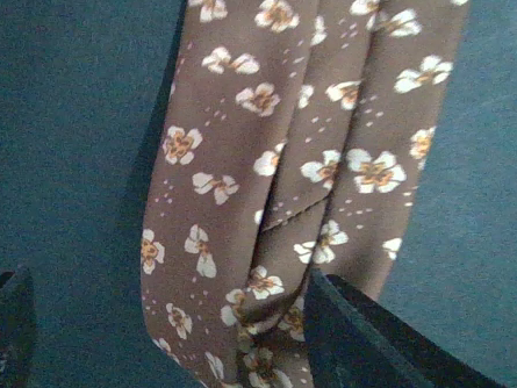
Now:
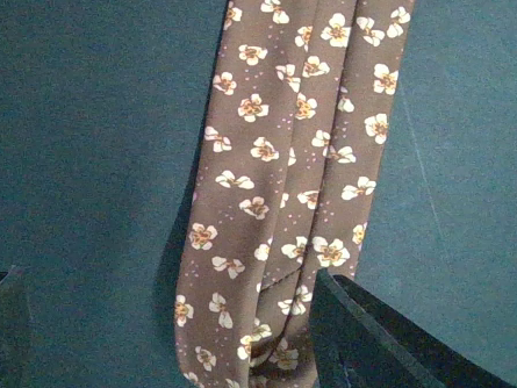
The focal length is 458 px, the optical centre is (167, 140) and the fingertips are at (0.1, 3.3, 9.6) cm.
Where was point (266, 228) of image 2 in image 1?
[275, 128]
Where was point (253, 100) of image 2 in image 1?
out of view
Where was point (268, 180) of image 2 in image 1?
[280, 58]
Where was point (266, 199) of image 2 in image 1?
[277, 86]
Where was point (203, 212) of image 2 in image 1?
[184, 109]
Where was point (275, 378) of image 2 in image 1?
[285, 352]
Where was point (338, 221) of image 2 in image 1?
[389, 125]
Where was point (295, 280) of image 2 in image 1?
[320, 214]
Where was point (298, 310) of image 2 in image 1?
[322, 257]
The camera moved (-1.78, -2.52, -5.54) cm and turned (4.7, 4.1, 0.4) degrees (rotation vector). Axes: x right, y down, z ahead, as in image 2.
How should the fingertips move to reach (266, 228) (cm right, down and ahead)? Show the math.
Same point in image 1: (275, 128)
Lens distortion: small
With the camera's turn undone = (275, 128) rotated by (-4.7, -4.1, -0.4) degrees = (241, 165)
Shift in y = 165 - 228 = -63 px
Pixels from centre = 165 - 140 = 25 px
Depth = (focal length * move down - pixels from centre * move ahead) / shift = (458 * (-2.52) - 25 * (-5.54)) / (-63) = (-1154.16 - (-138.5)) / (-63) = -1015.66 / (-63) = 16.1 cm
Right of the camera = (x - centre x) * depth / focal length = (266 - 167) * 16.1 / 458 = 3.5 cm
Down from the camera = (y - centre y) * depth / focal length = (228 - 140) * 16.1 / 458 = 3.1 cm
From the fingertips = (right, down, depth) - fingertips = (3.5, 3.1, 16.1) - (0.1, 3.3, 9.6) = (3.4, -0.2, 6.5) cm
Is that point where the fingertips would close? no
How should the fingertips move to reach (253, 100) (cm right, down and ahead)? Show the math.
Same point in image 1: out of view, so can't triangulate
Depth: about 17.4 cm
Right of the camera = (x - centre x) * depth / focal length = (253 - 167) * 17.4 / 458 = 3.3 cm
Down from the camera = (y - centre y) * depth / focal length = (100 - 140) * 17.4 / 458 = -1.5 cm
From the fingertips = (right, down, depth) - fingertips = (3.3, -1.5, 17.4) - (0.1, 3.3, 9.6) = (3.2, -4.8, 7.8) cm
Is that point where the fingertips would close? no
